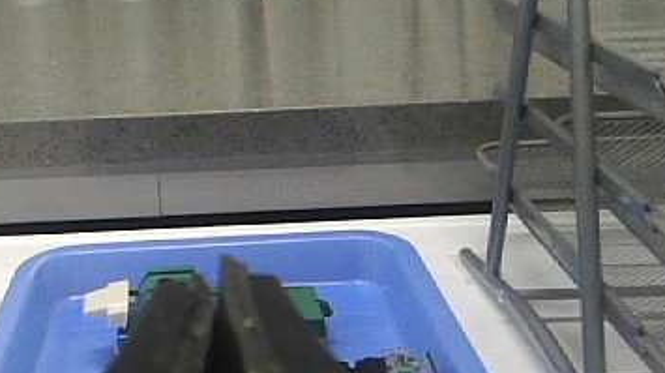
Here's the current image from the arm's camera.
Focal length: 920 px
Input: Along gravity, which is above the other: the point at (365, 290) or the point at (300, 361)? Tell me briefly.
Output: It's the point at (300, 361).
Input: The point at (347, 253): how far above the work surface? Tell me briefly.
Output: It's 0.7 in up.
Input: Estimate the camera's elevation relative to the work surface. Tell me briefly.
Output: The camera is at 11.5 in.
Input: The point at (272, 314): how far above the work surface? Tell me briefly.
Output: Its height is 9.4 in.
